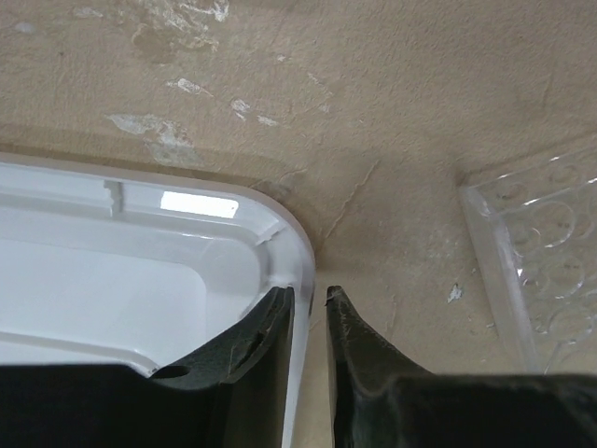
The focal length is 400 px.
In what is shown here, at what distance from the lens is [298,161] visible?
0.15 m

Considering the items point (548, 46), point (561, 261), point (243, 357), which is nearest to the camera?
point (243, 357)

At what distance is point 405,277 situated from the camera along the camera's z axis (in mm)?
160

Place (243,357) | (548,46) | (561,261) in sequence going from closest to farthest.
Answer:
(243,357) < (548,46) < (561,261)

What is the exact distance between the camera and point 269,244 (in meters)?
0.15

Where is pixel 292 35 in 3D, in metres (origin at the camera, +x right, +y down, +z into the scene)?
(-0.002, -0.062, 0.132)

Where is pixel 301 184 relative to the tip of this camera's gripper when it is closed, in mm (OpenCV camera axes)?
(-3, -41, 3)

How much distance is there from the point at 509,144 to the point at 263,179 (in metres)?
0.09

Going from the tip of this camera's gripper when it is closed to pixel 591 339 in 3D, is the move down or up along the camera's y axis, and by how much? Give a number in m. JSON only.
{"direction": "down", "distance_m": 0.023}

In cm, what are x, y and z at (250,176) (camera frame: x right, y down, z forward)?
(-1.8, -1.8, 15.2)

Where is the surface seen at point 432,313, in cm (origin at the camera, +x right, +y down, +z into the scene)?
(5.7, 3.8, 16.5)

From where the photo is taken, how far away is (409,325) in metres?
0.17

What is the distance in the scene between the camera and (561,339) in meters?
0.16

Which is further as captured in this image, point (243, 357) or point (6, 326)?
point (6, 326)

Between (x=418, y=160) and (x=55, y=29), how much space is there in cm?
13.2

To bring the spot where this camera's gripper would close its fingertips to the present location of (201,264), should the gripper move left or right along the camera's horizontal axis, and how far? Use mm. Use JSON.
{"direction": "left", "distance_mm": 42}

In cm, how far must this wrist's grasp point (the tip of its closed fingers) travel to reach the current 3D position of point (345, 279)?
2.2

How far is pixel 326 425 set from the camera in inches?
7.67

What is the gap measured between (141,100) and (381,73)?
8.4cm

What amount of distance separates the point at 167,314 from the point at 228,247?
43 millimetres

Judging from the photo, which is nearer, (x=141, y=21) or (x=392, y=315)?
(x=141, y=21)

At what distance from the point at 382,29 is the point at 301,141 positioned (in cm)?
4.6

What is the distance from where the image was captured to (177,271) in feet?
0.54

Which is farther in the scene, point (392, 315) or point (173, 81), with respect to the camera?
point (392, 315)

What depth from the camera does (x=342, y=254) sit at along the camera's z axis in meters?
0.16

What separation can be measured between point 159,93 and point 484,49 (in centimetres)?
11.1

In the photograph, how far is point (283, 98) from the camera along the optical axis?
0.459 ft
